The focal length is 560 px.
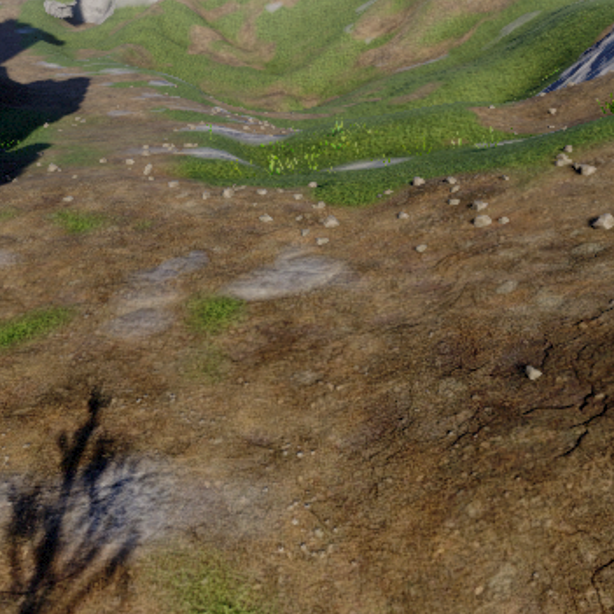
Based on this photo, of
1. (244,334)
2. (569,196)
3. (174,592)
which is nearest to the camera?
(174,592)

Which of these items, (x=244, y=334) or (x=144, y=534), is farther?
(x=244, y=334)

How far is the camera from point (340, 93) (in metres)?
52.7

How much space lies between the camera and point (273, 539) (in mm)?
5776

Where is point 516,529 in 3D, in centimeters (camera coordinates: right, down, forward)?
(179, 191, 513)

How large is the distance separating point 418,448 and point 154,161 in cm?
1385

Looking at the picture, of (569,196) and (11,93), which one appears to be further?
(11,93)

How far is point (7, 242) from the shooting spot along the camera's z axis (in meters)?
11.5

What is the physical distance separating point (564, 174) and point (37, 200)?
11919mm

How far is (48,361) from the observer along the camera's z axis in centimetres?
820

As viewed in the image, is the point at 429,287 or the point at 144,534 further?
the point at 429,287

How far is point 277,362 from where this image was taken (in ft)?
26.3

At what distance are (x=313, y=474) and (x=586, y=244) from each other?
544 centimetres

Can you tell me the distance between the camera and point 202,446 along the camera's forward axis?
679cm

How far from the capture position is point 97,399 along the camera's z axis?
24.7 feet

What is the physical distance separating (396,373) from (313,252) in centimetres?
408

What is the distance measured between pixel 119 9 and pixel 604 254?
245 feet

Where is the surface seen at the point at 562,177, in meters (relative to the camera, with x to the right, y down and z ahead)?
(4.77, -2.48, 10.81)

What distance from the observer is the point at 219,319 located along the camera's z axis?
29.6 ft

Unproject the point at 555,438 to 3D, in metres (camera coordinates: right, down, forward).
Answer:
(2.32, 1.22, 5.55)

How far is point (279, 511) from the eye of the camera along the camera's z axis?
6.02m

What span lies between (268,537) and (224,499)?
674 mm

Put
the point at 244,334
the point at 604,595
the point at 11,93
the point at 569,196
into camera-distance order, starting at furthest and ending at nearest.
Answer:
the point at 11,93 > the point at 569,196 > the point at 244,334 > the point at 604,595
